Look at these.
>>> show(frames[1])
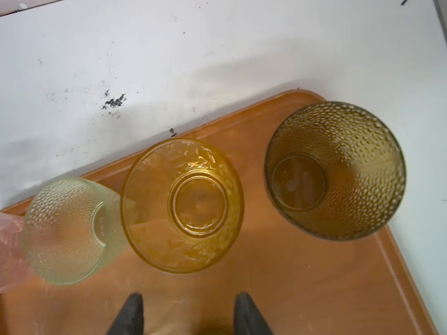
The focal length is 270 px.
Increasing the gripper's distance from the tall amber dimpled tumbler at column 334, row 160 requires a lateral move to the left.
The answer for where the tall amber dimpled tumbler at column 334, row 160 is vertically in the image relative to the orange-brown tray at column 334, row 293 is up.
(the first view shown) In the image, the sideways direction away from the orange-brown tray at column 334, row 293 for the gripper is left.
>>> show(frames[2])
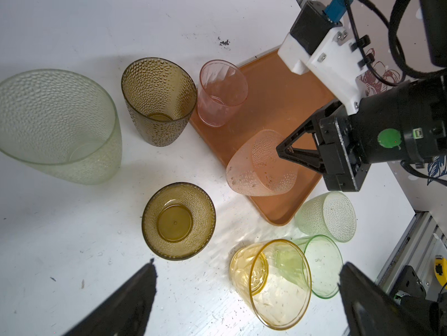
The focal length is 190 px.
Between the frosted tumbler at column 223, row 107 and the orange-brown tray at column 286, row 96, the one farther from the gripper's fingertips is the orange-brown tray.
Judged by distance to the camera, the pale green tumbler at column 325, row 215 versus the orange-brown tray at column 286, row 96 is closer.
